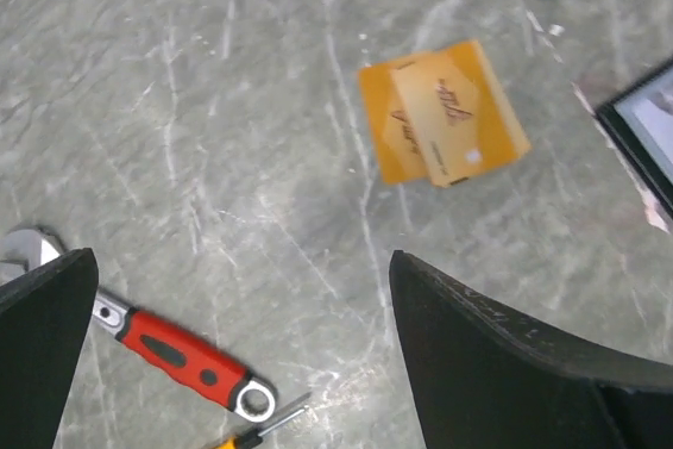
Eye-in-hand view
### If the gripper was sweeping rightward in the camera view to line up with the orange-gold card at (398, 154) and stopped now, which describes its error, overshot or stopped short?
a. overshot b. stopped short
b

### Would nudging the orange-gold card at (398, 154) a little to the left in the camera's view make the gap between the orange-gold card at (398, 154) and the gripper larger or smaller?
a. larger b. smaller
b

